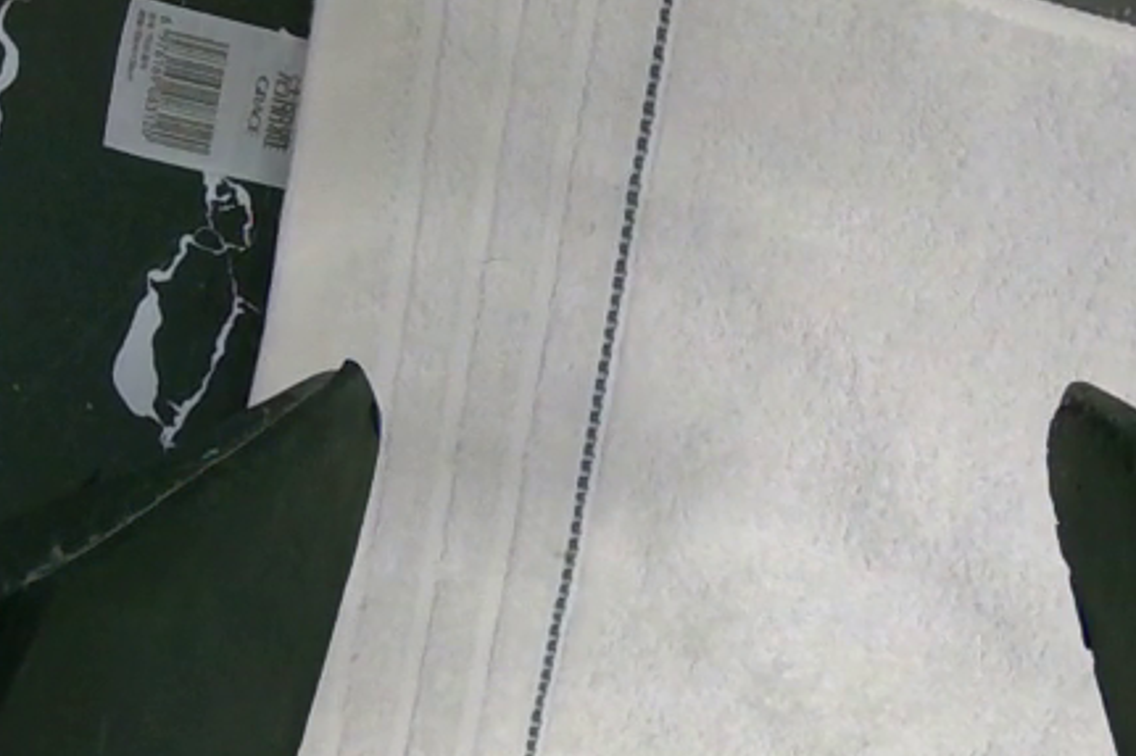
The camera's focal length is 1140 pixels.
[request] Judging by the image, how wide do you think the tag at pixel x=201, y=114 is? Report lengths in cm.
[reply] approx. 3.4 cm
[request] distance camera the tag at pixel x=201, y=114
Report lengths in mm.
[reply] approx. 219 mm
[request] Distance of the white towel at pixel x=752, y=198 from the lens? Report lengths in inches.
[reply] approx. 9.4 in
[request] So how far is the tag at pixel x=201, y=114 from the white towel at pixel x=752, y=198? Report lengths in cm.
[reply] approx. 11.0 cm
